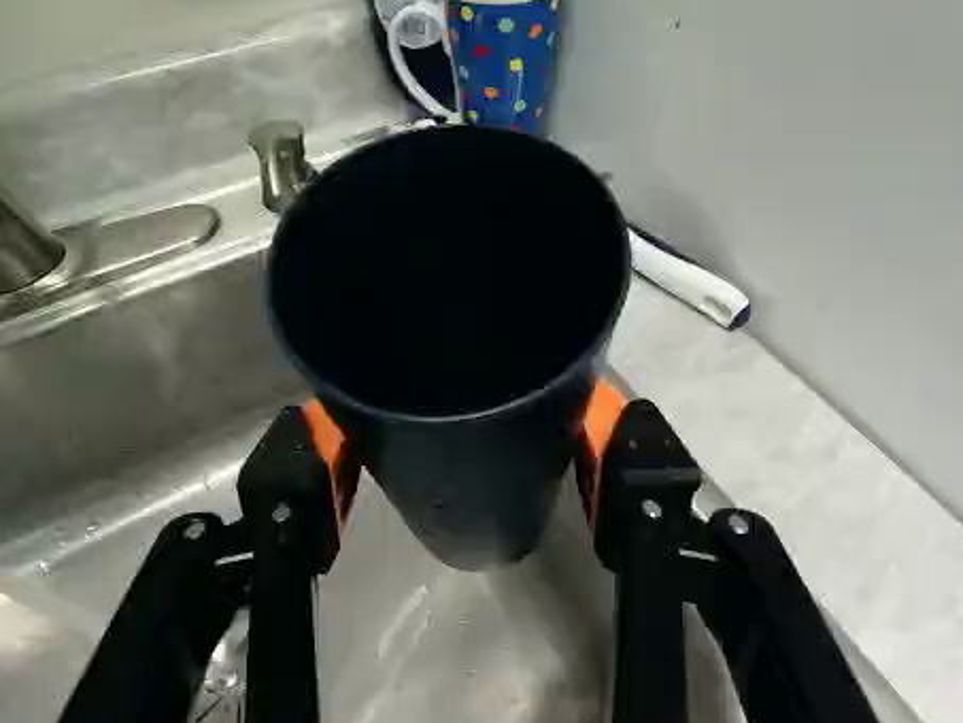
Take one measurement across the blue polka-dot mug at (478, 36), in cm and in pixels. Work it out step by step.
Actual span ≈ 12.1 cm
Opposite edges: (390, 25), (556, 47)
Span in the image = √((556 - 390)² + (47 - 25)²) = 167 px
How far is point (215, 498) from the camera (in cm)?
45.3
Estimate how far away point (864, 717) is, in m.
0.08
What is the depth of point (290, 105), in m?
0.45
